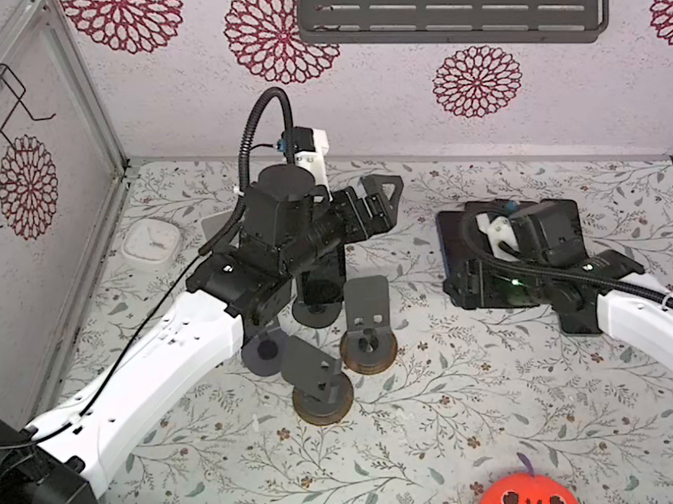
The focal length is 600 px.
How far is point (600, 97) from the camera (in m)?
1.177
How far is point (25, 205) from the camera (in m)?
0.970
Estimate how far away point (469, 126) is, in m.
1.235
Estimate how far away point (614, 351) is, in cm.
96.6
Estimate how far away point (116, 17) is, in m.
1.030
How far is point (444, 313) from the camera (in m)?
1.012
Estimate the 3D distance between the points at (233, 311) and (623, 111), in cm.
96.2
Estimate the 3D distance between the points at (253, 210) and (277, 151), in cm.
11.8
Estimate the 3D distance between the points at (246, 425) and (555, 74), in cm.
83.0
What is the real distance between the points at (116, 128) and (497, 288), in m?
0.864
